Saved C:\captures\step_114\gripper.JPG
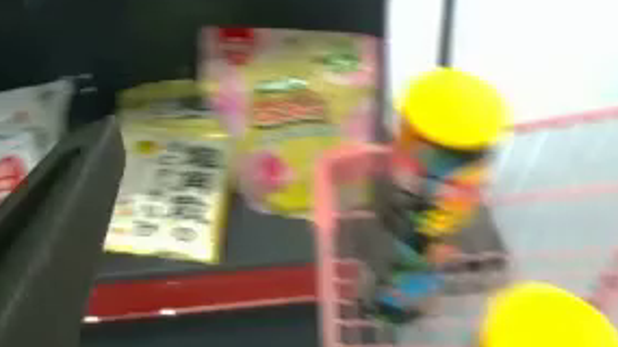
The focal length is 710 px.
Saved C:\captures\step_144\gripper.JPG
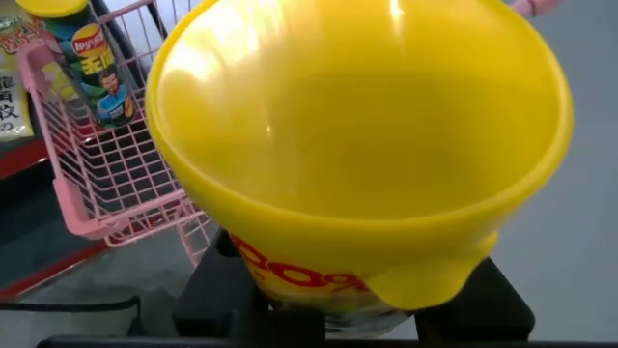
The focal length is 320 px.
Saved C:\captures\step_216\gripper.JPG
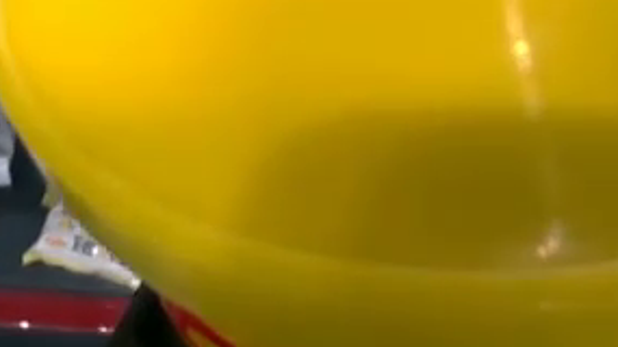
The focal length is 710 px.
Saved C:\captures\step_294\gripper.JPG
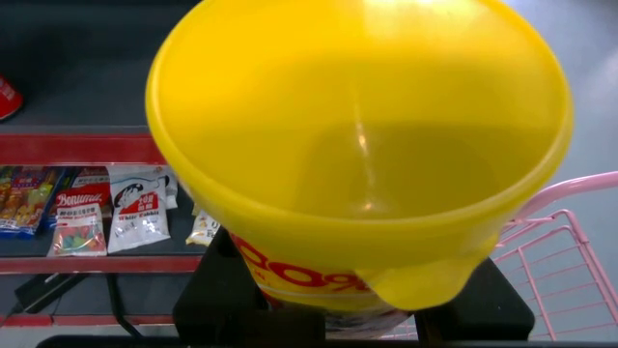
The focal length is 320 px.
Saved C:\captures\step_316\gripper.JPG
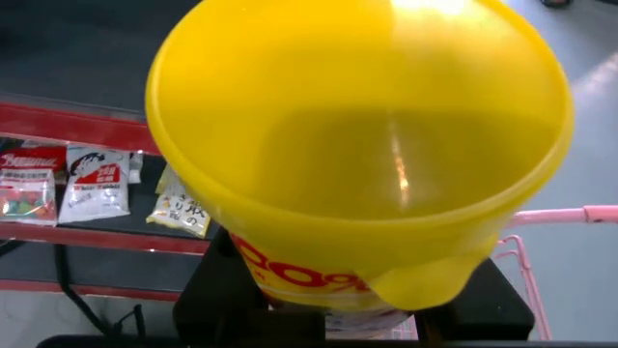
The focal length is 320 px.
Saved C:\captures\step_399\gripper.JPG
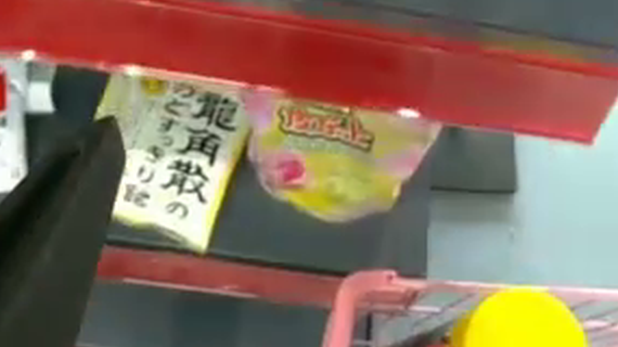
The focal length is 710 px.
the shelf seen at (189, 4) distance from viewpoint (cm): 26.6
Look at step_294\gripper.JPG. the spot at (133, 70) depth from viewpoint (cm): 42.5
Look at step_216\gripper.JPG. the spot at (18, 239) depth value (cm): 75.1
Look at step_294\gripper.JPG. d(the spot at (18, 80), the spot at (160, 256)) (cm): 42.7
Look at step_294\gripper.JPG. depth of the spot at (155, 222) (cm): 71.9
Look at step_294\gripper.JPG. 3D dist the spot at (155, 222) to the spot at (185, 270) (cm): 12.9
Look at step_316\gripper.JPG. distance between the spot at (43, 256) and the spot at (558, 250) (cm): 203.3
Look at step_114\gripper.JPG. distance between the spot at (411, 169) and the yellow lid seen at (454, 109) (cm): 4.8
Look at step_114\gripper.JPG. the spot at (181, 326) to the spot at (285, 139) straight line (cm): 50.0
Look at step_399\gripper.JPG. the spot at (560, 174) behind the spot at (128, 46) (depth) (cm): 100.2
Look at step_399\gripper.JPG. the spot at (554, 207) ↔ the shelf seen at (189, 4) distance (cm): 110.5
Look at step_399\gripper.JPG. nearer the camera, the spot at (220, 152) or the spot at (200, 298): spot at (220, 152)
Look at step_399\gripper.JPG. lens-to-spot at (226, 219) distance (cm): 66.0
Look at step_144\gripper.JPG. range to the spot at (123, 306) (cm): 94.2
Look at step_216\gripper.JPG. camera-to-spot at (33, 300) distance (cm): 72.8
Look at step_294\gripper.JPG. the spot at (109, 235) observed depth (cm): 72.2
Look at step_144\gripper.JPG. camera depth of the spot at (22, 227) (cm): 91.4
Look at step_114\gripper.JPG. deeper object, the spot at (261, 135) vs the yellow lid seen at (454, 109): spot at (261, 135)
